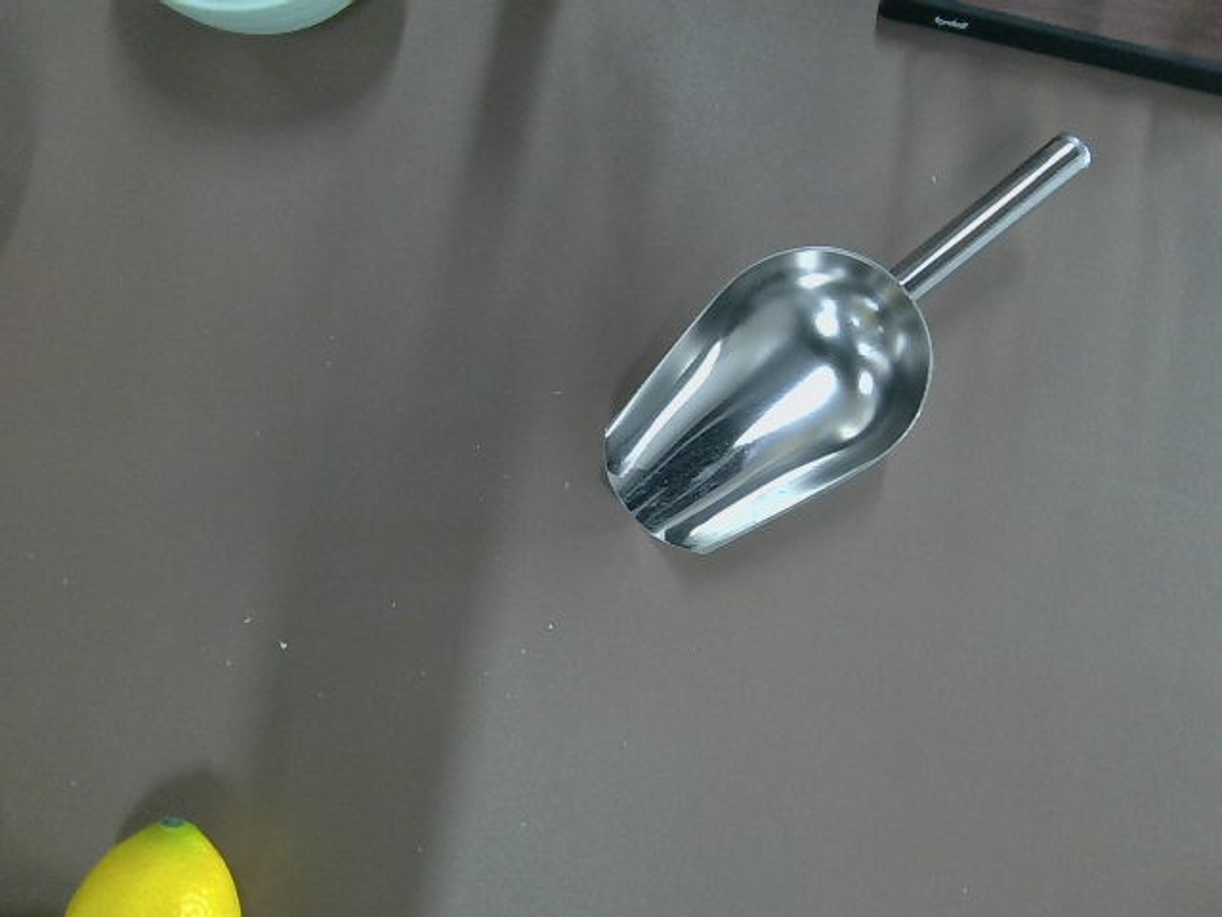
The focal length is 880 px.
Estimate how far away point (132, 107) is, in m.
0.41
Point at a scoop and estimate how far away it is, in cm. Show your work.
Pixel: (774, 409)
Edges: (774, 254), (927, 393)
Span in the image = √((927 − 774)² + (393 − 254)²) = 207 px
True span ≈ 8.5 cm
Depth = focal length × true span ÷ span in the image = 880 × 8.5 ÷ 207 = 36.1 cm
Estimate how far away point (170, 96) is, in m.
0.41
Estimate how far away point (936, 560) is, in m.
0.40
